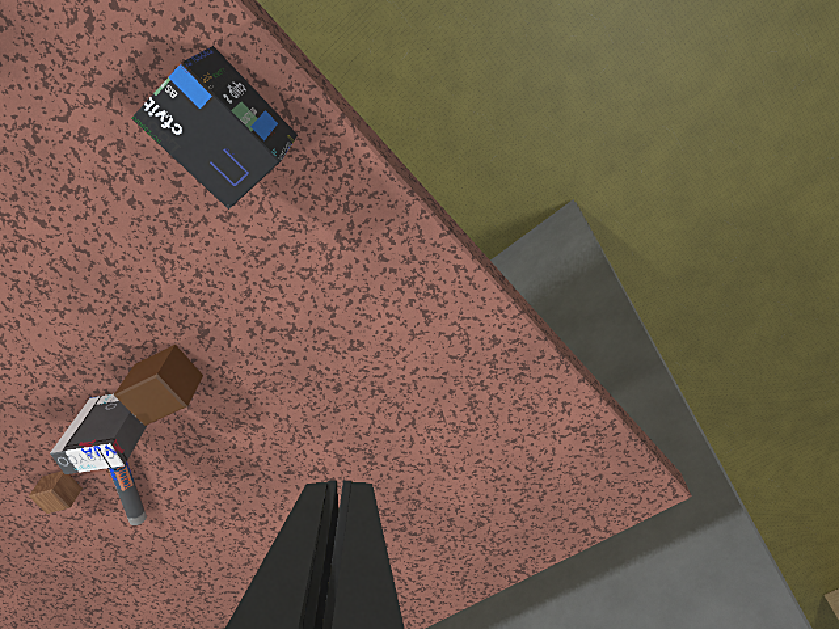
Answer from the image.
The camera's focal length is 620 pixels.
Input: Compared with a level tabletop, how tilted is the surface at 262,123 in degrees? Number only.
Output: 90
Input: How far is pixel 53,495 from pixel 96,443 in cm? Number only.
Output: 11.9
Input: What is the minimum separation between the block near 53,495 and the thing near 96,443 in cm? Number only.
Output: 7.0
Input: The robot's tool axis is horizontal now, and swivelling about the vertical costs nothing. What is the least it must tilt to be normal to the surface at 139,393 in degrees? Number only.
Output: 88
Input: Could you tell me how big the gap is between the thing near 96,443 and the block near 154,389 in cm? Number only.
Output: 0.9
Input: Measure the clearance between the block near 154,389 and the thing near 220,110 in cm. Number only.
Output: 13.8
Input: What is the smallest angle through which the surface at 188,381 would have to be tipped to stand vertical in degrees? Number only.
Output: 0
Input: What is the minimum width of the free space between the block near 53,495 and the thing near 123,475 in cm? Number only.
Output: 3.4
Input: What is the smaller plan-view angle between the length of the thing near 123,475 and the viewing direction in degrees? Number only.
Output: 2
